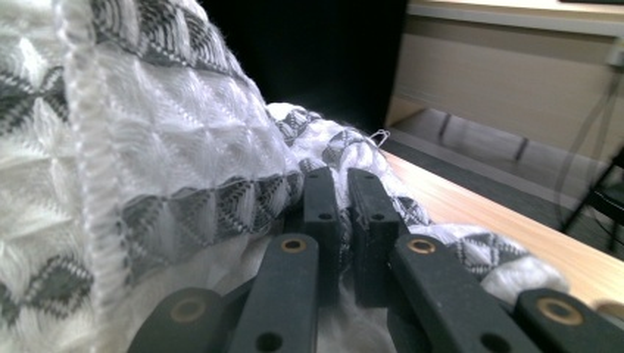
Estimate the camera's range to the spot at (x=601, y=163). Around 117.4 cm.
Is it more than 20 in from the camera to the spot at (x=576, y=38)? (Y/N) Y
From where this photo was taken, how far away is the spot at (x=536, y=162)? Roughly 158.5 cm from the viewpoint.
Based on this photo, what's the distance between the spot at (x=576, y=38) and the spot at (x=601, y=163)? Straight line: 46.6 cm.
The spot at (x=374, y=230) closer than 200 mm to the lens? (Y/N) Y
